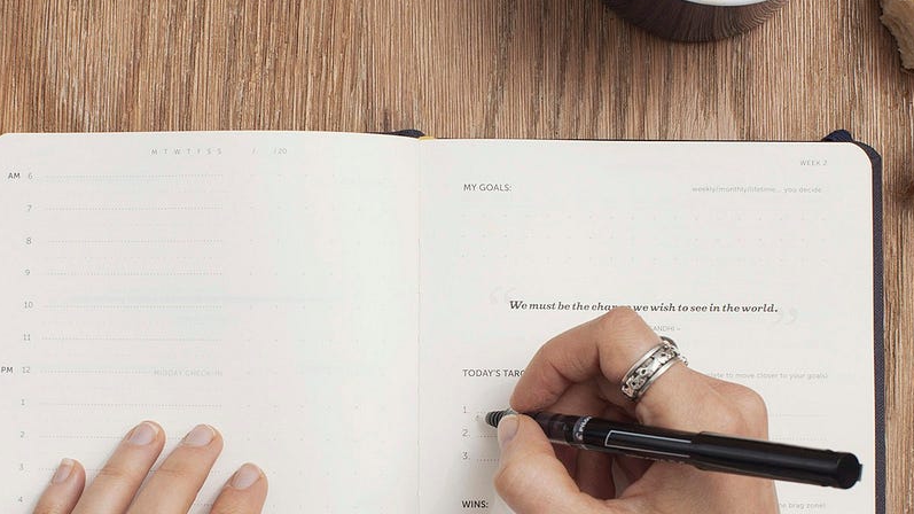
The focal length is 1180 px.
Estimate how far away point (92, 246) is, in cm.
58.1
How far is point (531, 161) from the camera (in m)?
0.578
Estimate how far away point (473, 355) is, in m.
0.571
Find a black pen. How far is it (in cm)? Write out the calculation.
Position in the image: (698, 450)
Edges: (485, 418), (860, 473)
Span in the image = sqrt((860 - 485)^2 + (473 - 418)^2) = 379 px
Actual span: about 13.2 cm
Distance from the camera = focal length * actual span / span in the image = 1180 * 13.2 / 379 = 41.1 cm
